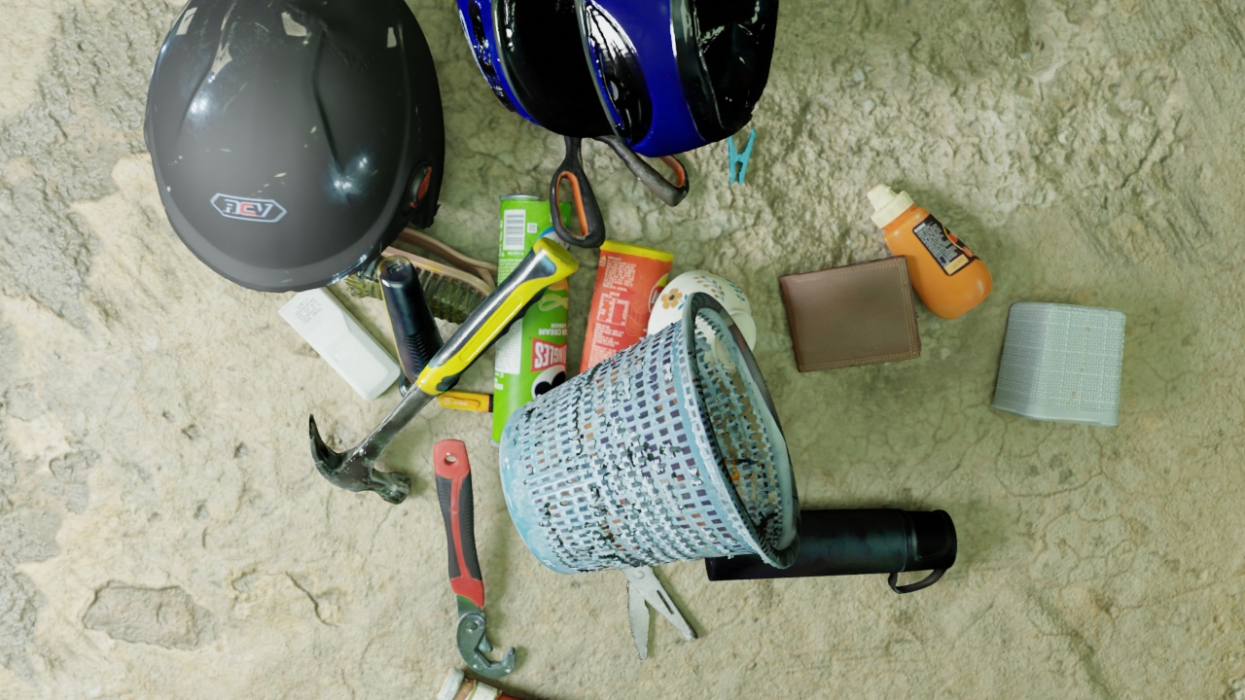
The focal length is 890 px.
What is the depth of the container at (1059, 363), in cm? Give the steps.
Edges: (1000, 357), (1121, 368)
True span across the view ~ 11.9 cm
Apparent span = sqrt((1121 - 1000)**2 + (368 - 357)**2) = 121 px
Distance from the camera = focal length * true span / apparent span = 890 * 11.9 / 121 = 87.5 cm
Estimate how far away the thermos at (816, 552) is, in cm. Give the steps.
Edges: (705, 560), (947, 569)
True span across the view ~ 24.3 cm
Apparent span = sqrt((947 - 705)**2 + (569 - 560)**2) = 242 px
Distance from the camera = focal length * true span / apparent span = 890 * 24.3 / 242 = 89.4 cm
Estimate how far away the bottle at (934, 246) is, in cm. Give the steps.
Edges: (879, 184), (972, 309)
True span across the view ~ 15.1 cm
Apparent span = sqrt((972 - 879)**2 + (309 - 184)**2) = 156 px
Distance from the camera = focal length * true span / apparent span = 890 * 15.1 / 156 = 86.1 cm
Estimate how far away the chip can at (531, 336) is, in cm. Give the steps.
Edges: (505, 195), (497, 443)
True span across the view ~ 23.5 cm
Apparent span = sqrt((505 - 497)**2 + (443 - 195)**2) = 248 px
Distance from the camera = focal length * true span / apparent span = 890 * 23.5 / 248 = 84.3 cm
